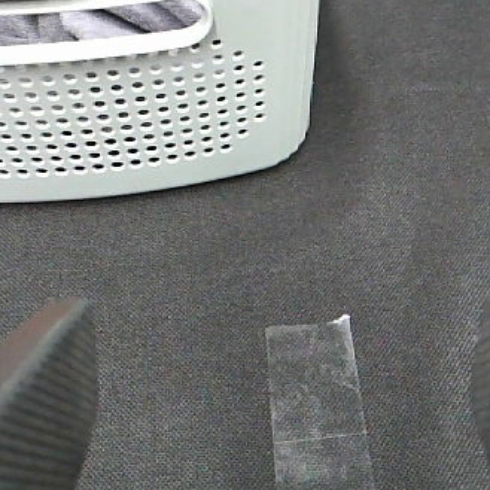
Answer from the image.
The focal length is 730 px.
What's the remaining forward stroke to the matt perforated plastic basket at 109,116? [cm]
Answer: 25.8 cm
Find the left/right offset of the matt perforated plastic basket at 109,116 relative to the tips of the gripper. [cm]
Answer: Left 8.5 cm
